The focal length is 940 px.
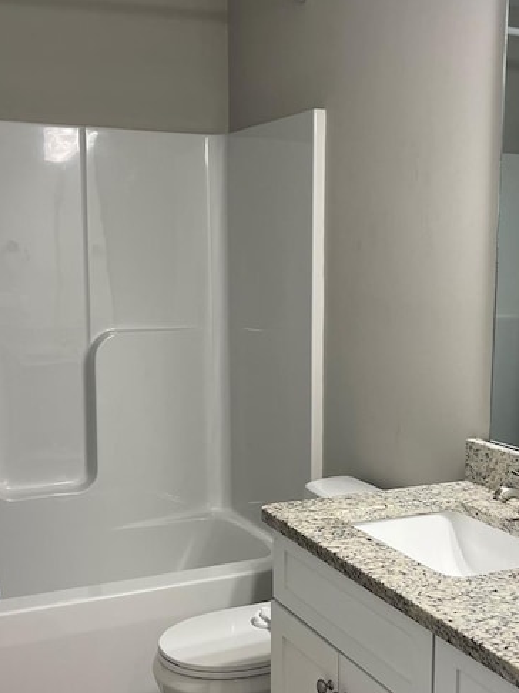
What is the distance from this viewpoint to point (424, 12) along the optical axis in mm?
2464

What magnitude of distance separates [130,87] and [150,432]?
50.8 inches

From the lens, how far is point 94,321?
11.7 ft

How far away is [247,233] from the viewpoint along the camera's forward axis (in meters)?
3.51

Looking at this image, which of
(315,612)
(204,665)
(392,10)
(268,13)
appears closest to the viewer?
(315,612)

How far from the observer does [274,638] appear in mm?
1961

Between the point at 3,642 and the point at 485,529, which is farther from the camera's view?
the point at 3,642

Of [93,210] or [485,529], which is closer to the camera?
[485,529]

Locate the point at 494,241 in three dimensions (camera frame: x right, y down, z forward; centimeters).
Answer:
(56, -25, 226)

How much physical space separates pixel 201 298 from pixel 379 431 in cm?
123

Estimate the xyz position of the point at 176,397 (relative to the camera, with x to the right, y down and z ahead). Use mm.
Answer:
(-323, 200, 3689)

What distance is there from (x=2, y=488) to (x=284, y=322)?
3.92 feet

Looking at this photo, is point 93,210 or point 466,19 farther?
point 93,210

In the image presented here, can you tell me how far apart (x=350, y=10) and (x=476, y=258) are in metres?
0.94

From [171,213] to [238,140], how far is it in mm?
373

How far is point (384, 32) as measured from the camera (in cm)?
264

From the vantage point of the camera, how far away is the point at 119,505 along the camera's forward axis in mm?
3612

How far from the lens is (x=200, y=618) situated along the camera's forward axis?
7.99 feet

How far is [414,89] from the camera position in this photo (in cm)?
251

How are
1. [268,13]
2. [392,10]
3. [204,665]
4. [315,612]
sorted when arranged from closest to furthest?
[315,612] → [204,665] → [392,10] → [268,13]

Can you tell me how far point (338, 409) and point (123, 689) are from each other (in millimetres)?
1056

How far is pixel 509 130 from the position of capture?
2.18 m

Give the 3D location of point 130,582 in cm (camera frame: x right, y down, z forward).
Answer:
(-38, 69, 272)
